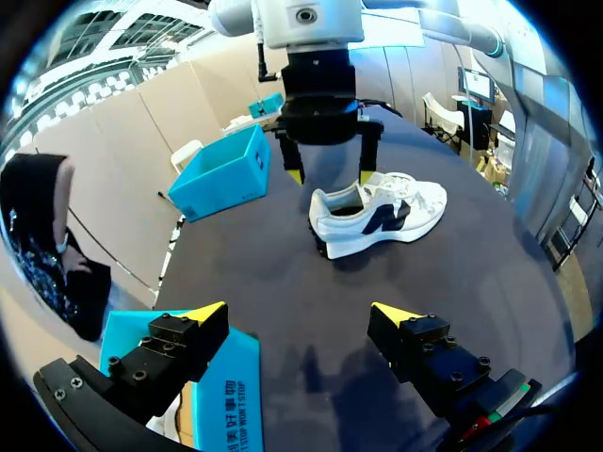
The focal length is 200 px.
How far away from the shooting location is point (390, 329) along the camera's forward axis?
0.08 metres

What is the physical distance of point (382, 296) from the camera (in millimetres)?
289

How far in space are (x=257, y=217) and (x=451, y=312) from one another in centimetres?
48.7

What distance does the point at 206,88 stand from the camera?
6.304 ft

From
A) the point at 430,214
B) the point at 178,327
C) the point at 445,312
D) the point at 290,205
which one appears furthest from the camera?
the point at 290,205

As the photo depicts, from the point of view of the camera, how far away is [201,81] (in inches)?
72.10

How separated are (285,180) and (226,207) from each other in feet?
0.68

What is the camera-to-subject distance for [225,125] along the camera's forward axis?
7.661ft

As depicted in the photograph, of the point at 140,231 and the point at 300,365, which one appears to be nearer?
the point at 300,365

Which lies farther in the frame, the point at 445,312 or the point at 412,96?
the point at 412,96

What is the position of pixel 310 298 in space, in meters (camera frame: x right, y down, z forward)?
(0.018, 0.114, 0.327)

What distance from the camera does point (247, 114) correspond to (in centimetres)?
221.7

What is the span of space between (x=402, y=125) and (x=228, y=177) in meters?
0.72

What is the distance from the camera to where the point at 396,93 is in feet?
5.61

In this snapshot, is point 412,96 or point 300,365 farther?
point 412,96

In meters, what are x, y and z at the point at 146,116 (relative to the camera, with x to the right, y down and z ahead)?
(-1.809, -1.355, 1.531)

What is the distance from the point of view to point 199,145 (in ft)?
6.75

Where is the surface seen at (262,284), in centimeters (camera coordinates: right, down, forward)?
(-7.2, 10.5, 37.4)

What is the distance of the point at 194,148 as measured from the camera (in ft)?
6.67

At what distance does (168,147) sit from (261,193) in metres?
2.31

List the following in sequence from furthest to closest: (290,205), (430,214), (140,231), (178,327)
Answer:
(140,231) → (290,205) → (430,214) → (178,327)

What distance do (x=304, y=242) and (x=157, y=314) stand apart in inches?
12.15

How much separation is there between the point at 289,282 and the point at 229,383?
0.21 meters
